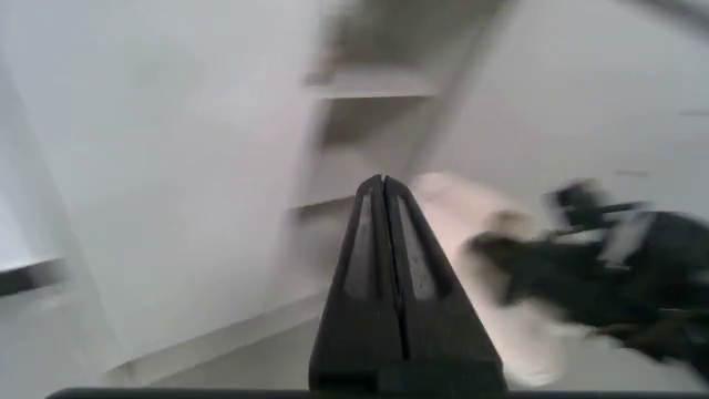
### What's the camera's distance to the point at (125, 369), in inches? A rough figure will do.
about 12 in

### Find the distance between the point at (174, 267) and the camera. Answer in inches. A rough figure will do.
about 10 in

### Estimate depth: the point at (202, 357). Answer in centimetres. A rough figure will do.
about 36 cm

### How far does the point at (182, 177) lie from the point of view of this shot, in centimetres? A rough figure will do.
about 22 cm

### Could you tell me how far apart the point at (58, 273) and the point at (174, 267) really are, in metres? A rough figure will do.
about 0.07 m

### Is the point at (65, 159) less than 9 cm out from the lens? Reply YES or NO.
NO

